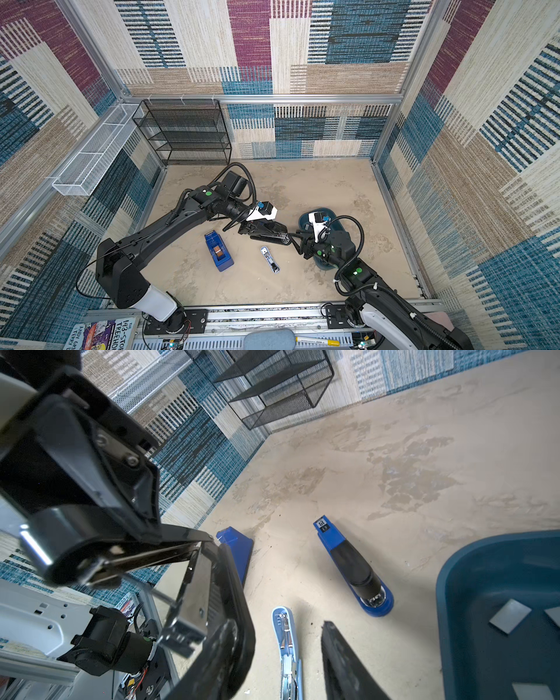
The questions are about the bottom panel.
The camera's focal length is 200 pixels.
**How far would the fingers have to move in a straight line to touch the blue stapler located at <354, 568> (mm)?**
143 mm

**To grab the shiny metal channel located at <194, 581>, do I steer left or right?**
Left

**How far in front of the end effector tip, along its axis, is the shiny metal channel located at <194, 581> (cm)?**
2.5 cm

